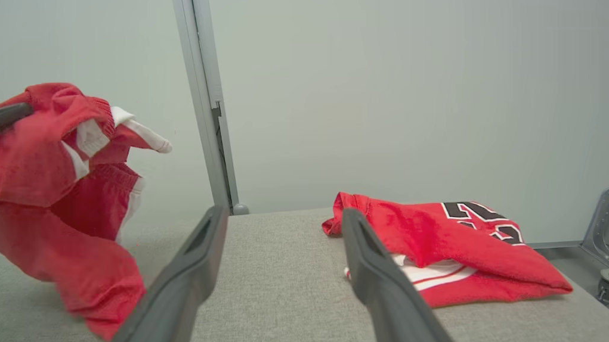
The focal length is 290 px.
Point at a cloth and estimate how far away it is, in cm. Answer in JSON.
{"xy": [41, 187], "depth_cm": 21.1}
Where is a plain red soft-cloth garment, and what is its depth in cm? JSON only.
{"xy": [454, 233], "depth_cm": 29.7}
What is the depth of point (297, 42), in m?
0.59
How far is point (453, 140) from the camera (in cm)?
68.3
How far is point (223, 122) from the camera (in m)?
0.66
